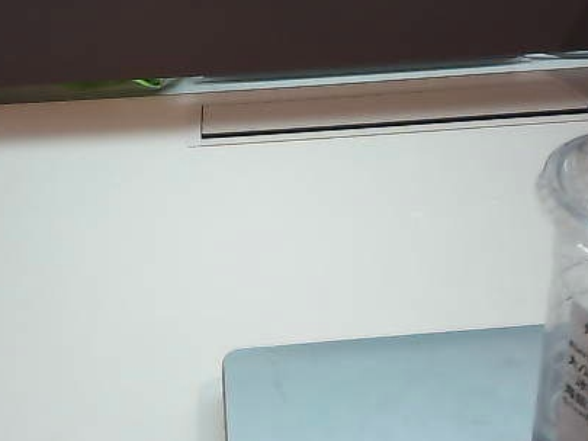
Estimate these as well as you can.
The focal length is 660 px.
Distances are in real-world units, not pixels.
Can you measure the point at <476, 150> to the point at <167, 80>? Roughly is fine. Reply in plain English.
Just about 0.35 m.
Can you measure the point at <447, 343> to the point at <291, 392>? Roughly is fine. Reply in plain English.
Just about 0.08 m.
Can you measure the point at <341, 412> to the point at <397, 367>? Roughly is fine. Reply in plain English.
Just about 0.04 m.
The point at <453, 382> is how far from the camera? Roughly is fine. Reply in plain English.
Somewhere near 0.29 m.
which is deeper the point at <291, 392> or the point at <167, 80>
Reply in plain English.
The farther one is the point at <167, 80>.
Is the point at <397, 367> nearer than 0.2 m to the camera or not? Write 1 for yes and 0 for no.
0
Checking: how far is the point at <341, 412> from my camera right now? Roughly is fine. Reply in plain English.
0.28 m from the camera.
